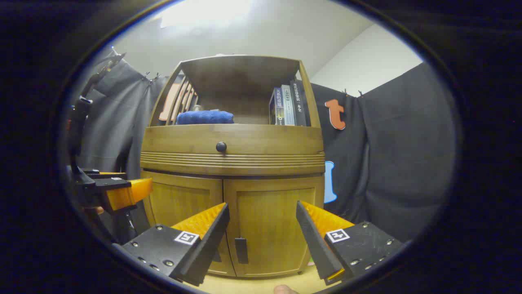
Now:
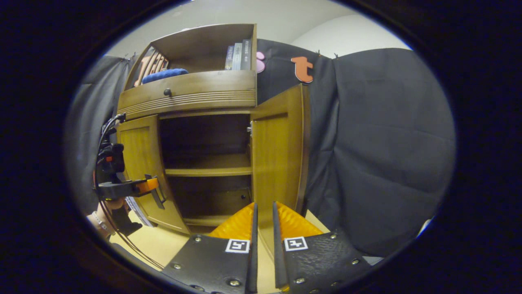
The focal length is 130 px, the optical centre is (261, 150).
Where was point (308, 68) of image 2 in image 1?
[340, 113]
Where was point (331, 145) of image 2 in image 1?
[363, 190]
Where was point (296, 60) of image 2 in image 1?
[329, 104]
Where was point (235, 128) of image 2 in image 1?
hidden
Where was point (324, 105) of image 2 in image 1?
[357, 150]
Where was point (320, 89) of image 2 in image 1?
[353, 134]
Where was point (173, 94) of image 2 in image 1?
[227, 151]
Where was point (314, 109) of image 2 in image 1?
[349, 156]
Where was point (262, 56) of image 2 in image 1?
hidden
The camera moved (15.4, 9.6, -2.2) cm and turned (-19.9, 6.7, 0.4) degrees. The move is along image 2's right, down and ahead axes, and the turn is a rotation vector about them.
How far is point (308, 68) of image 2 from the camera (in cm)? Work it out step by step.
Match in image 1: (340, 113)
Lens distortion: too large to triangulate
Depth ~ 78.7 cm
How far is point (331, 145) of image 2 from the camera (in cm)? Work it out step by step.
Match in image 1: (363, 190)
Lens distortion: too large to triangulate
Depth ~ 92.6 cm
